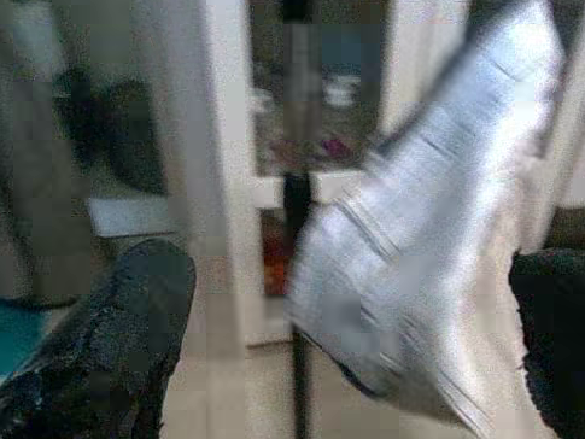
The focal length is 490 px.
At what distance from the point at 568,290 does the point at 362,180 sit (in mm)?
233

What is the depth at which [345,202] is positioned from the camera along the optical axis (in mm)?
310

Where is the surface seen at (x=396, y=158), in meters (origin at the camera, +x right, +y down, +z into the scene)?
(0.064, -0.037, 0.297)

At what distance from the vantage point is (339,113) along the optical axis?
91.5 cm

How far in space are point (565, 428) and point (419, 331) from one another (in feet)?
0.524

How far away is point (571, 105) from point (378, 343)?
0.808 metres

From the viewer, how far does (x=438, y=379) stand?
22.5cm

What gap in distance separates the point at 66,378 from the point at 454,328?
0.627 ft

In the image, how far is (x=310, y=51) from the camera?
0.357 metres

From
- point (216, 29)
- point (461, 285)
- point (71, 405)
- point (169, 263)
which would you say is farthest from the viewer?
point (216, 29)

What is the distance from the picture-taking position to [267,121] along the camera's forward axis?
2.930ft

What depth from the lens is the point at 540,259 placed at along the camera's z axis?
9.1 centimetres

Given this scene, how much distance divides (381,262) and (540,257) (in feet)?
0.617

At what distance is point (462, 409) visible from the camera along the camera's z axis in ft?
0.712

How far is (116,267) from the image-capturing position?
83 millimetres

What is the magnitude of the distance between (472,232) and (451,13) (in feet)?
2.198

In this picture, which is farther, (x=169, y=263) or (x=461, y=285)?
(x=461, y=285)

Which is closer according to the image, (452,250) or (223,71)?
(452,250)

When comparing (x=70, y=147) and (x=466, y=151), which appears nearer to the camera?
(x=466, y=151)

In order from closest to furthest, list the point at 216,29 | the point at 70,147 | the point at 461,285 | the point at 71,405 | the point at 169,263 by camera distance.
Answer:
the point at 71,405 < the point at 169,263 < the point at 461,285 < the point at 216,29 < the point at 70,147

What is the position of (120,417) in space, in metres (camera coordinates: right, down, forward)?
(-0.023, 0.027, 0.067)

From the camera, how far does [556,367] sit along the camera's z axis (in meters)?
0.081

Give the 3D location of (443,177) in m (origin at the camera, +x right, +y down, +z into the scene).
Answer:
(0.083, -0.023, 0.265)
